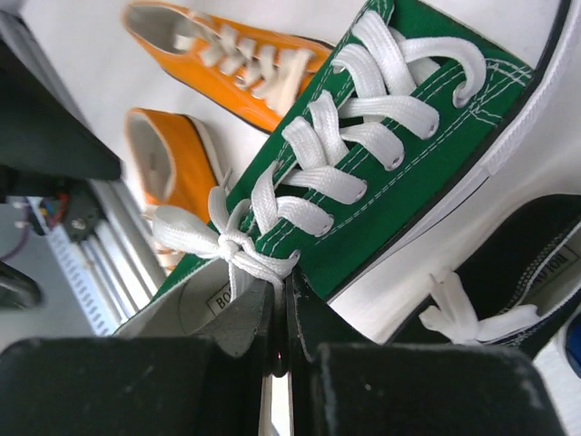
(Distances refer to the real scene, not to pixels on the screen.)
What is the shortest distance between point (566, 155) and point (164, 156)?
315mm

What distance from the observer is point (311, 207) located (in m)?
0.118

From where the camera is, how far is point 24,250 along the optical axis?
1.718 ft

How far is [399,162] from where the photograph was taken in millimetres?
120

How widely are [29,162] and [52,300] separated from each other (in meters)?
0.400

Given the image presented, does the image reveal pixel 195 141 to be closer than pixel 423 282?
No

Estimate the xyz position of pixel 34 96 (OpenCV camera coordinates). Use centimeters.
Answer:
(-11.9, -5.8, 16.3)

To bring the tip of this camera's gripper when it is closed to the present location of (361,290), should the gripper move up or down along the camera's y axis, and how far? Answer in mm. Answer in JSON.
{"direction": "down", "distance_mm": 38}

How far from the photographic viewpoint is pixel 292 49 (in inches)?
10.29

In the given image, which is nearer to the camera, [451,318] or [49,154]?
[49,154]

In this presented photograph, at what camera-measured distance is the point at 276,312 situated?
91 mm

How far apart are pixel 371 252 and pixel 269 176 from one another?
49mm

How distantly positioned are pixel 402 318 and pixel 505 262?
97 mm

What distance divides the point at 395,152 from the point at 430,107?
0.057 feet

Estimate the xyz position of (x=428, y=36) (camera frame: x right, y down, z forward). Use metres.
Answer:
(0.047, -0.062, 0.119)

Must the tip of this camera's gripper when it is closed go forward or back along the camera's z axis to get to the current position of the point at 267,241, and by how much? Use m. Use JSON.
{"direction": "back", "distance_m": 0.031}

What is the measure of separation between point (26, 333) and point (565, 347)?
2.144 ft

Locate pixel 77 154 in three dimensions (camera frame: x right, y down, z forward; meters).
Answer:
(-0.109, -0.034, 0.180)

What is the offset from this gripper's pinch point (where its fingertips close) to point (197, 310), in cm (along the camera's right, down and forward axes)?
(-3.5, 1.7, 0.1)

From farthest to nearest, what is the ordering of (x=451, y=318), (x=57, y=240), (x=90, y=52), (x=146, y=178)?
(x=57, y=240) → (x=90, y=52) → (x=146, y=178) → (x=451, y=318)

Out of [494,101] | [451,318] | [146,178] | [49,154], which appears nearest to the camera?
[494,101]

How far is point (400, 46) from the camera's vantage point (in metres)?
0.120

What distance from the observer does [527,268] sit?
0.657 ft

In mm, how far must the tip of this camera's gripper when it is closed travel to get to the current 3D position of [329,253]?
27

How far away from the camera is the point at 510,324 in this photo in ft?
0.605

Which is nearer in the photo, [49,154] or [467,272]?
[49,154]

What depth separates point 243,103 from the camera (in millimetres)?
296
